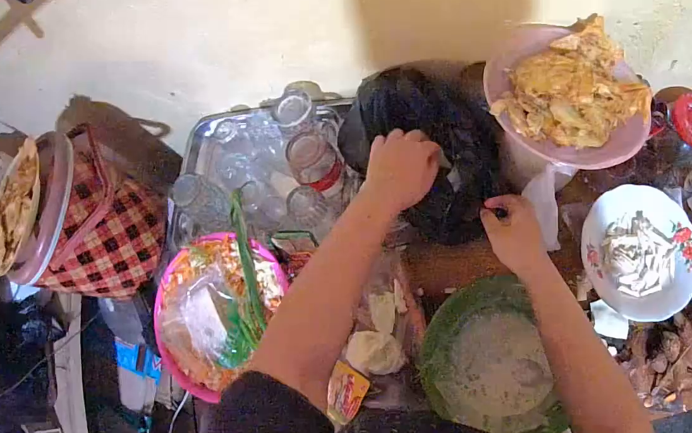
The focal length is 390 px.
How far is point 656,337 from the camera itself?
1.491 ft

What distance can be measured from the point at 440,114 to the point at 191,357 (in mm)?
524

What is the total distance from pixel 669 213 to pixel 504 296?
0.31 meters

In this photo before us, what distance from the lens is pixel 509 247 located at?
43.5cm

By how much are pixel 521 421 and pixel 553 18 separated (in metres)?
0.59

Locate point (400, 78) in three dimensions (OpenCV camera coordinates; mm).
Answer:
(76, -213, 573)

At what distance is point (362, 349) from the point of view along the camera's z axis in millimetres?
549

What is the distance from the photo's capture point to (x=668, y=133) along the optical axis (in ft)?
1.62

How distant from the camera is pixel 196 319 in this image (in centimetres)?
52.2

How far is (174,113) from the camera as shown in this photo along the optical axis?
785 mm

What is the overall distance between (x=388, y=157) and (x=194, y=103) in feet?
1.65

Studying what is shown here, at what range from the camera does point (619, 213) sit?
1.587ft

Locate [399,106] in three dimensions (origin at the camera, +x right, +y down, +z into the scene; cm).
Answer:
(7.5, -16.6, 56.9)

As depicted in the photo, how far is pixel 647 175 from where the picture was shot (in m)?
0.54

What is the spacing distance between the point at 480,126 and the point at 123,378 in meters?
1.33

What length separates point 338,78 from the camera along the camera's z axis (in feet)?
2.18

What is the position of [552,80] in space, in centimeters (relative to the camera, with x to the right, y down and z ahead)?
(22.6, -16.4, 38.3)

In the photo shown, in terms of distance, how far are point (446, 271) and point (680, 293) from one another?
37.2cm
